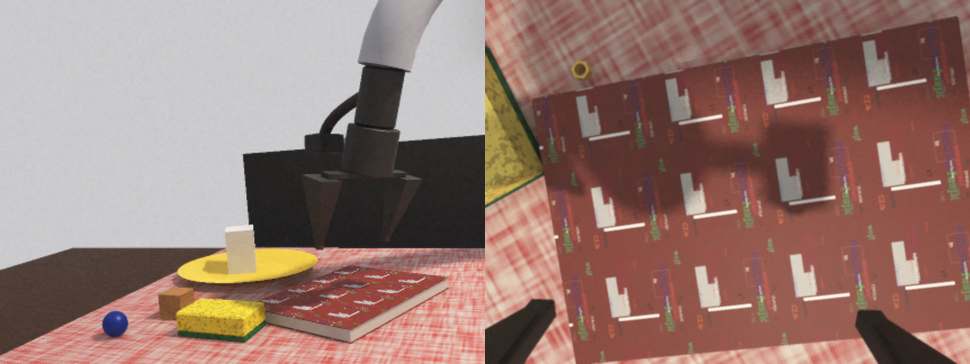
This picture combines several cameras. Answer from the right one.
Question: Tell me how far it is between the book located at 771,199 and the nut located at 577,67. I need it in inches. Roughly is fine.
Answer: They're about 5 inches apart.

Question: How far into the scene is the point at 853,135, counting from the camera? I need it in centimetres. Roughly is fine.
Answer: Approximately 17 centimetres.

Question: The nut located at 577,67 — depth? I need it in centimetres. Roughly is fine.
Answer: Somewhere near 18 centimetres.

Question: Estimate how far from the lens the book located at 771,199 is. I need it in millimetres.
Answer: It's about 169 millimetres away.

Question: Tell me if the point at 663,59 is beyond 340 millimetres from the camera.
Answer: no

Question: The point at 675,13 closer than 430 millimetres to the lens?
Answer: yes

